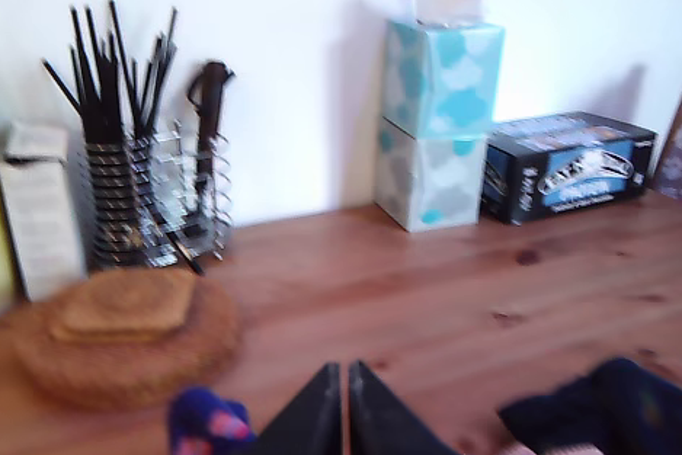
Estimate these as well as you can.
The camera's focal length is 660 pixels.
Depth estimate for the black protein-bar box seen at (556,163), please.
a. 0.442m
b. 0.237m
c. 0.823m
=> c. 0.823m
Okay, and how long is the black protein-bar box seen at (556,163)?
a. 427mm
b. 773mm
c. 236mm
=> c. 236mm
